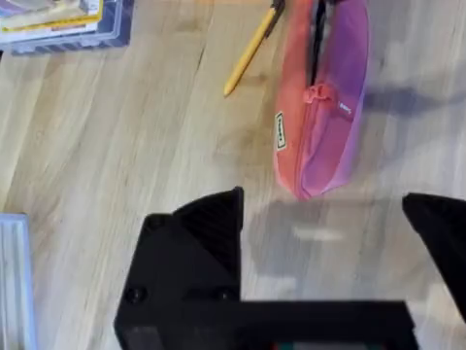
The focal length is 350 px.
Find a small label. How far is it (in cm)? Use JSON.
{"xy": [280, 131], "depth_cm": 35.4}
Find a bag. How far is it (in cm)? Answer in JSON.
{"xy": [320, 97], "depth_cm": 29.7}
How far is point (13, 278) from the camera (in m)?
0.437
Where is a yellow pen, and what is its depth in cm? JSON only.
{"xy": [269, 20], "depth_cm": 41.5}
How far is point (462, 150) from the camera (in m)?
0.351
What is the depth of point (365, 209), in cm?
36.5
